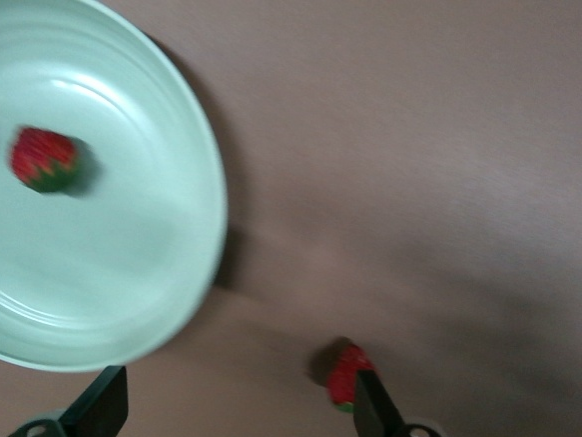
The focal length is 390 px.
Would the right arm have the shorter reach to the pale mint-green plate at x=79, y=279, if arms stood at the photo's left and right edges? no
To slip past the pale mint-green plate at x=79, y=279 without contact, should the gripper travel along the left or right part of the frame? right
